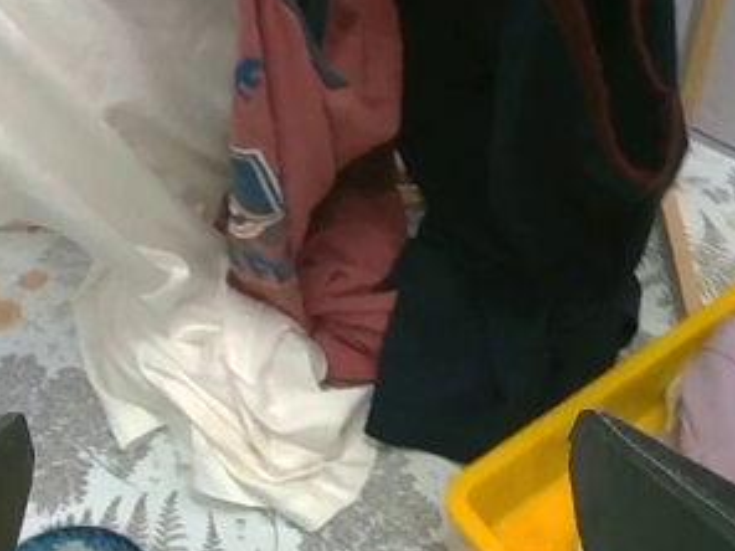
Find the real distance, not the image one, between the surface at (75, 435) and the surface at (63, 165). Report lengths in meters.
about 0.250 meters
Which is at a greater distance from the camera, the surface at (281, 271) or the surface at (63, 165)?
the surface at (281, 271)
Find the real distance, not the image one, between the surface at (254, 284) and the surface at (281, 271). Report lengths in meters.
about 0.029 meters
How far off is the surface at (75, 435) from whoever took this picture, in meters?
about 0.659 meters
